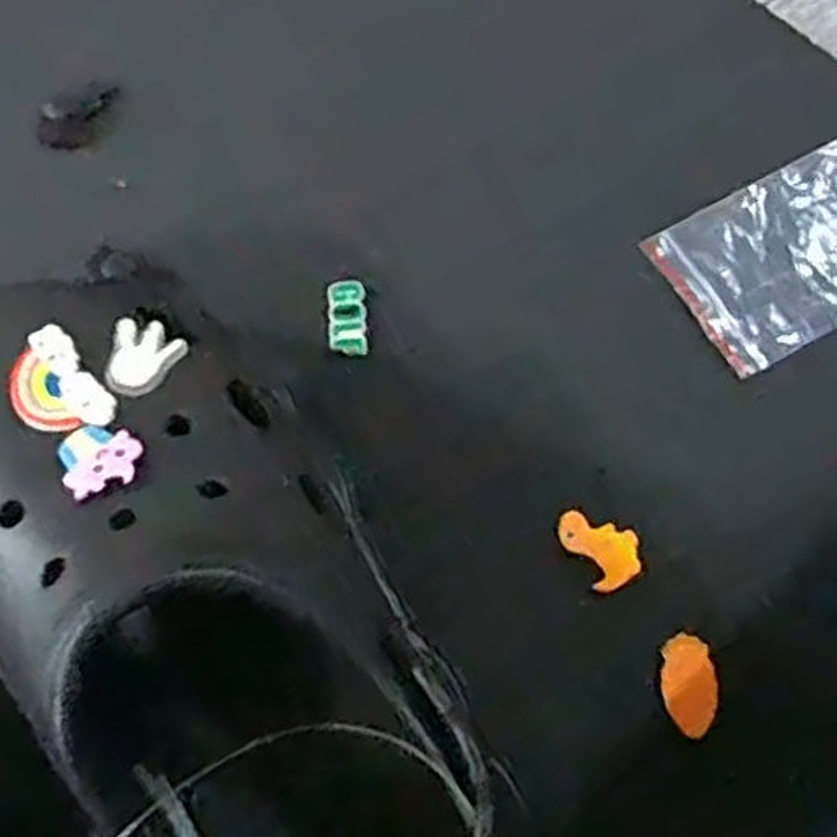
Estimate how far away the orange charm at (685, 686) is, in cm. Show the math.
Opposite edges: (678, 633), (701, 738)
Real size ≈ 3.6 cm
Apparent size = √((701 − 678)² + (738 − 633)²) = 107 px
Focal length ≈ 990 px
Distance = focal length × real size ÷ apparent size = 990 × 3.6 ÷ 107 = 33.3 cm
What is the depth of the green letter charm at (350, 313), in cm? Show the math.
Opposite edges: (346, 278), (349, 357)
Real size ≈ 3.1 cm
Apparent size = √((349 − 346)² + (357 − 278)²) = 79 px
Distance = focal length × real size ÷ apparent size = 990 × 3.1 ÷ 79 = 38.8 cm
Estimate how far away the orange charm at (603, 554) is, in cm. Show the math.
Opposite edges: (558, 541), (640, 541)
Real size ≈ 2.9 cm
Apparent size = 640 − 558 = 82 px
Distance = focal length × real size ÷ apparent size = 990 × 2.9 ÷ 82 = 35.0 cm
